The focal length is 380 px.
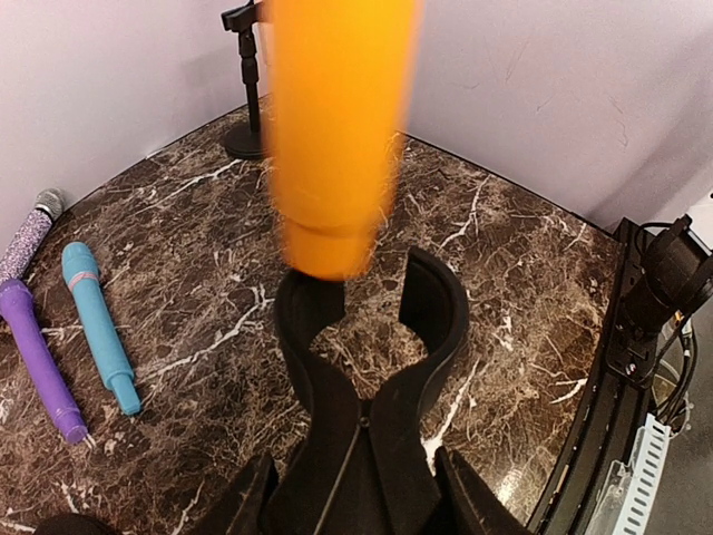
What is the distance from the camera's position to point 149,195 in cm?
50.3

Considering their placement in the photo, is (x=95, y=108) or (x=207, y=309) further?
(x=95, y=108)

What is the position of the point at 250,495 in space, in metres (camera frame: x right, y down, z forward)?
(-0.020, 0.047, 0.068)

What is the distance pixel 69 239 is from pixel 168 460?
35.6 centimetres

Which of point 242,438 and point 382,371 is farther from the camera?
point 382,371

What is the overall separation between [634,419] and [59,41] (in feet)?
2.793

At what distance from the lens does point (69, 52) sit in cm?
38.3

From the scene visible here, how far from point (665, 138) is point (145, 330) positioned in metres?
0.726

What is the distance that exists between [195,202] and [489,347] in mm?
412

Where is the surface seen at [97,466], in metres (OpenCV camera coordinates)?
(-0.226, 0.178, 0.263)

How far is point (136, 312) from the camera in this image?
37.4cm

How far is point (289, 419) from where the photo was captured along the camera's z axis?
12.30 inches

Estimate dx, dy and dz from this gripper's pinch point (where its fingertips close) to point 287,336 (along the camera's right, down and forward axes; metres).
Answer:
(-0.019, -0.035, 0.012)

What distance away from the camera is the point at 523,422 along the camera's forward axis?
31.1 cm

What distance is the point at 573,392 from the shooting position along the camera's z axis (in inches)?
12.93

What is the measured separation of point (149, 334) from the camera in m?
0.358

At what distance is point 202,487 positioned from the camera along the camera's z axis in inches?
10.47

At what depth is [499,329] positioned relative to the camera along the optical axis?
0.378 metres

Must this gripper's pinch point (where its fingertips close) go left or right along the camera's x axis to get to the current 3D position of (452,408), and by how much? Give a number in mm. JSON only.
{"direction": "right", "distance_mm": 93}

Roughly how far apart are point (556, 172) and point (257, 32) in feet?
1.731

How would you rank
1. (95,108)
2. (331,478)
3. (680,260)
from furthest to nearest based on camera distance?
1. (95,108)
2. (680,260)
3. (331,478)

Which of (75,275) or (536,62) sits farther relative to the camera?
(536,62)

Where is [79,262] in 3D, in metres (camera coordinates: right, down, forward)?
(-0.305, -0.008, 0.362)

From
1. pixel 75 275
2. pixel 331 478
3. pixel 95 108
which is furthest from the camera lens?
pixel 95 108

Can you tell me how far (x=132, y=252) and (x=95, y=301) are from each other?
0.103m

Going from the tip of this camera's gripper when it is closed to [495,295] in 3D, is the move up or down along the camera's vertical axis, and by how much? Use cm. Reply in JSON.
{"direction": "up", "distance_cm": 2.4}

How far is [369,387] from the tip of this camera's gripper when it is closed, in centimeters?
24.9
